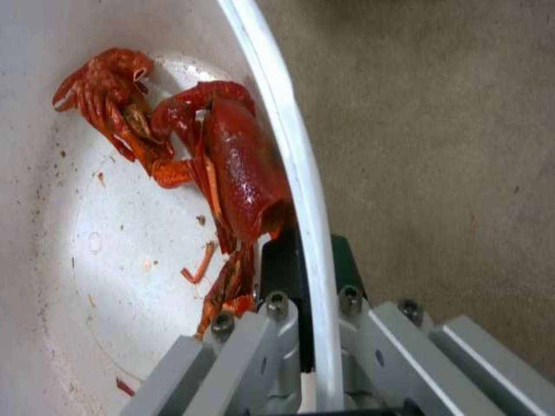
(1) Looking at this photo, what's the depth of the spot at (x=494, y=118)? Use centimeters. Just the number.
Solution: 59.1
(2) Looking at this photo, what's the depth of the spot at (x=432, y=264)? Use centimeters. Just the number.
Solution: 66.1
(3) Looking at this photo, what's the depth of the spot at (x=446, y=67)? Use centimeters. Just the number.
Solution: 62.0
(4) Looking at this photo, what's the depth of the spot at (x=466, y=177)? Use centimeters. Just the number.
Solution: 61.9
